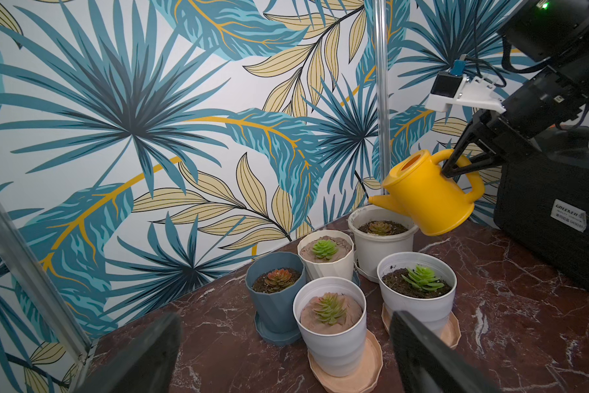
Moving straight along its axis, the tool tip reaches the level of the yellow watering can seen at (427, 197) after 27.0 cm.
In this image, the yellow watering can seen at (427, 197) sits on the gripper's right.
